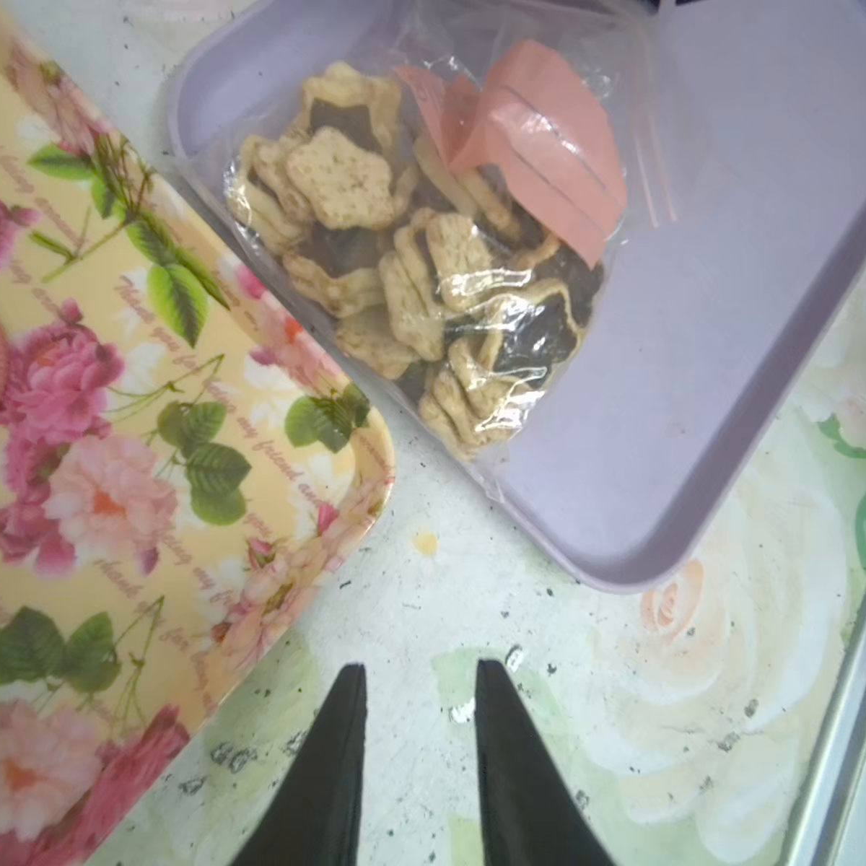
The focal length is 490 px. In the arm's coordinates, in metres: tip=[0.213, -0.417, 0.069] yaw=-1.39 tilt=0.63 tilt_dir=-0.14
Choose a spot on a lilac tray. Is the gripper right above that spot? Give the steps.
Lilac tray: at (818, 82)
Where the gripper would land: (383, 613)
Error right in the picture ≈ 0.207 m
Error up in the picture ≈ 0.214 m
Picture right, in the arm's axes = (cos(yaw), sin(yaw)) = (cos(-1.39), sin(-1.39)) = (0.180, -0.984)
Picture up, in the arm's axes = (-sin(yaw), cos(yaw)) = (0.984, 0.180)
Move = error right × picture right + error up × picture up = 0.207 × (0.180, -0.984) + 0.214 × (0.984, 0.180) = (0.248, -0.165) m
New position = tip + move = (0.213, -0.417) + (0.248, -0.165) = (0.461, -0.582) m
Distance to move = √(0.248² + (-0.165)²) = 0.298 m
Lined up (within 0.02 m)? 0.298 ≥ 0.02, so no
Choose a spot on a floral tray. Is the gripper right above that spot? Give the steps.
Floral tray: at (15, 602)
Where the gripper would land: (383, 613)
Error right in the picture ≈ -0.099 m
Error up in the picture ≈ 0.009 m
Picture right, in the arm's axes = (cos(yaw), sin(yaw)) = (cos(-1.39), sin(-1.39)) = (0.180, -0.984)
Picture up, in the arm's axes = (-sin(yaw), cos(yaw)) = (0.984, 0.180)
Move = error right × picture right + error up × picture up = -0.099 × (0.180, -0.984) + 0.009 × (0.984, 0.180) = (-0.009, 0.099) m
New position = tip + move = (0.213, -0.417) + (-0.009, 0.099) = (0.204, -0.318) m
Distance to move = √((-0.009)² + 0.099²) = 0.099 m
Lined up (within 0.02 m)? 0.099 ≥ 0.02, so no
